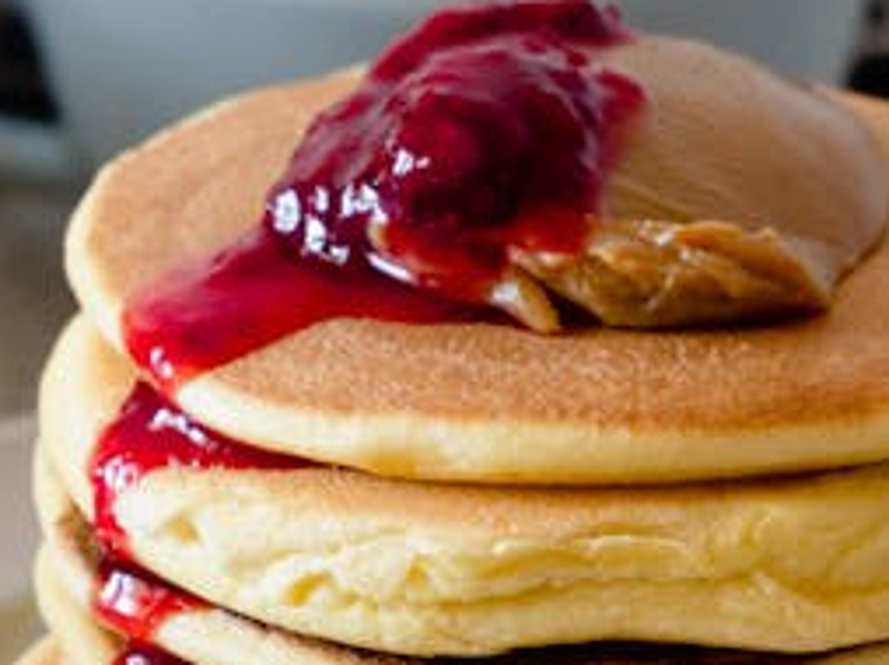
Q: Looking at this photo, what's the depth of the red berry jam at (414, 183)?
A: 46.3cm, roughly.
